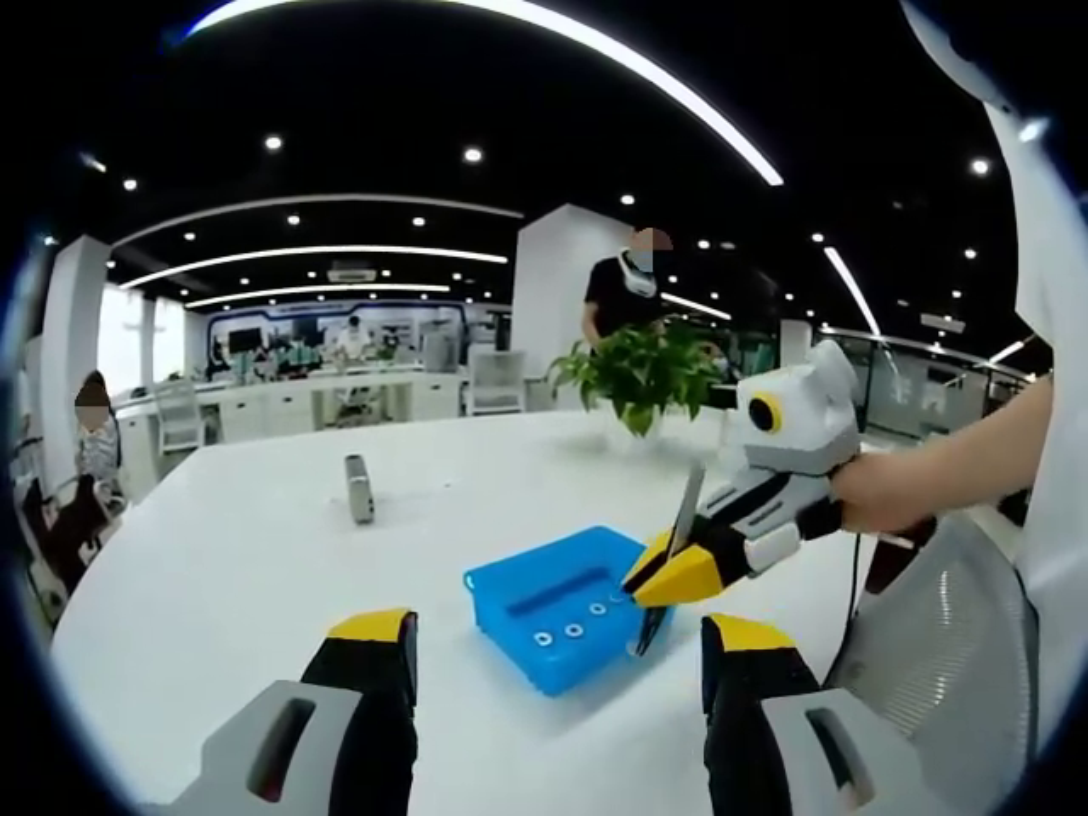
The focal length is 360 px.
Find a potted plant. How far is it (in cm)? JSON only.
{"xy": [643, 369], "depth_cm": 69.6}
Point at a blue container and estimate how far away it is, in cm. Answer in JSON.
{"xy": [553, 607], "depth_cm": 30.9}
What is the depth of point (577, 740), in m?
0.174
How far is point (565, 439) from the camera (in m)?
0.959
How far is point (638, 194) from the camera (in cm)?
282.1
